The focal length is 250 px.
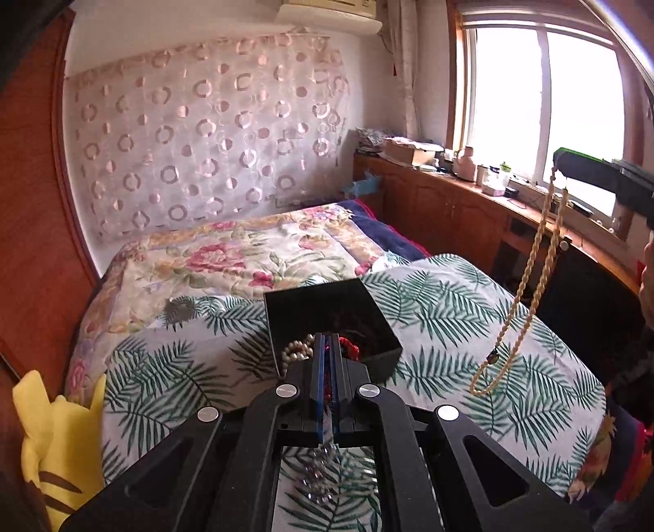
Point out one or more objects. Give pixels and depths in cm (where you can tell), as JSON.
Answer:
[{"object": "open black box", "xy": [323, 305], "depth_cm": 33.2}, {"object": "long cream bead necklace", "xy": [527, 273]}, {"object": "leaf-print table", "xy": [442, 311], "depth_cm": 36.2}, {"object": "wooden cabinet", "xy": [458, 213], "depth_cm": 135.3}, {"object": "floral quilt", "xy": [229, 258], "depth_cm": 103.0}, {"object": "yellow plush toy", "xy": [53, 442]}]

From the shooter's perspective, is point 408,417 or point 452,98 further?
point 452,98

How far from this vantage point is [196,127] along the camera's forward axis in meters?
1.43

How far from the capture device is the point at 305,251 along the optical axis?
3.537 ft

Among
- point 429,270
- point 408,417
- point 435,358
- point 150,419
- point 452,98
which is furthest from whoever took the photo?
point 452,98

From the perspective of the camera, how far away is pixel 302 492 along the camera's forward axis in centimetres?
16.6

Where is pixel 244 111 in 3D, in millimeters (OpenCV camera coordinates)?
(-624, -1271, 1526)

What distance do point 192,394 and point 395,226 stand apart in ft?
6.20

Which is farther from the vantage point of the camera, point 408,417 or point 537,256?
point 537,256

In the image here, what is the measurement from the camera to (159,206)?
160.2cm

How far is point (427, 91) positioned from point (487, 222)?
1.32 m

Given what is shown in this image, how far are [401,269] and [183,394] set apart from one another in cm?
40.7

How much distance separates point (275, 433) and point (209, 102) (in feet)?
6.74

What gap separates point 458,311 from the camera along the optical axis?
1.185 ft

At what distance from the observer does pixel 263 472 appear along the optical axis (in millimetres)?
46

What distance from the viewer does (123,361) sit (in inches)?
10.19

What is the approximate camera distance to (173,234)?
46.04 inches

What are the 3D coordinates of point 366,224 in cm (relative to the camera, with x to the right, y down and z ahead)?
(20.9, -28.9, 130.9)
